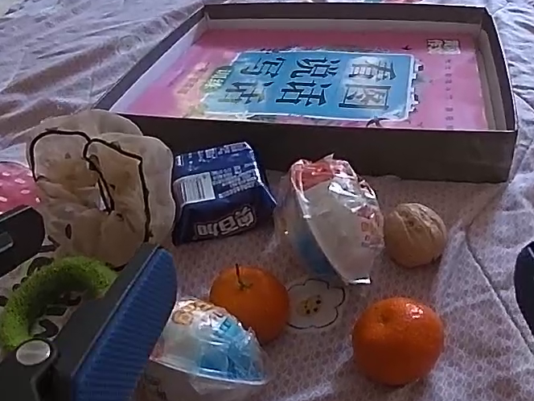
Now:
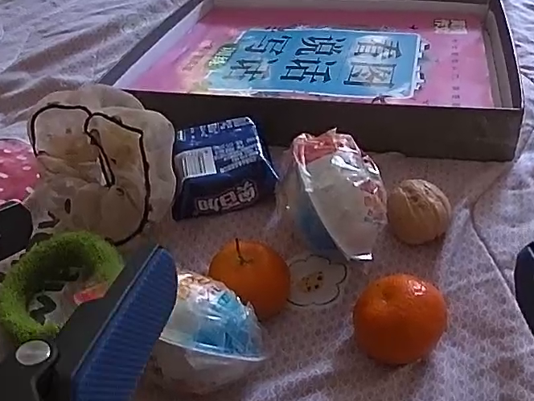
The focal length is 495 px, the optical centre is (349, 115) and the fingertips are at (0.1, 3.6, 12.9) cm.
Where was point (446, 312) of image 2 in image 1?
[443, 333]
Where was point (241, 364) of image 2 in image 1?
[244, 388]
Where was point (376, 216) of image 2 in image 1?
[373, 240]
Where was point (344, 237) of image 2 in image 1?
[342, 262]
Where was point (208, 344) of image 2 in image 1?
[211, 369]
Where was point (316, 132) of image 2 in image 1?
[313, 158]
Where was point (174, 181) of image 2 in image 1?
[174, 207]
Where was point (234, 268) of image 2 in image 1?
[234, 293]
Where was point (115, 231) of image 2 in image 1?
[115, 256]
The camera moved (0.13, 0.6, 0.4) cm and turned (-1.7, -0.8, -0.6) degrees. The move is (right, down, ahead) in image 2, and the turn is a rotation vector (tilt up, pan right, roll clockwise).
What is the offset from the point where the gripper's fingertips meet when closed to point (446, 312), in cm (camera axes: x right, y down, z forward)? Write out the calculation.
In image 1: (443, 333)
Lens distortion: too large to triangulate
Estimated depth ~ 19.9 cm
Right of the camera ~ 4.2 cm
Down from the camera ~ 8.5 cm
Offset = (right, down, depth) - fingertips = (4.2, 8.5, 19.9) - (0.1, 3.6, 12.9) = (4.1, 4.9, 7.0) cm
Between the fingers? no
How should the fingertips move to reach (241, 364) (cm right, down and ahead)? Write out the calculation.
In image 1: (244, 388)
Lens distortion: too large to triangulate
Estimated depth ~ 16.8 cm
Right of the camera ~ -4.1 cm
Down from the camera ~ 9.4 cm
Offset = (right, down, depth) - fingertips = (-4.1, 9.4, 16.8) - (0.1, 3.6, 12.9) = (-4.2, 5.8, 3.9) cm
Between the fingers? no
